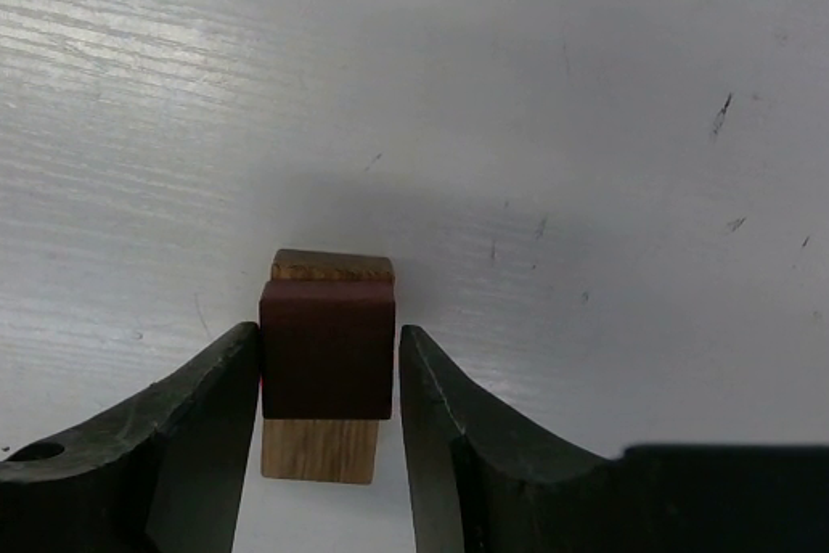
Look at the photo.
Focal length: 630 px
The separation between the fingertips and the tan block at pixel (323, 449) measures 3.2 cm.
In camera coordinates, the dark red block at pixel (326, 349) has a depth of 14.2 cm.
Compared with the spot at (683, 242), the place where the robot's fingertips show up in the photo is lower.
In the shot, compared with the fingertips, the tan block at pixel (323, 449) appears lower.
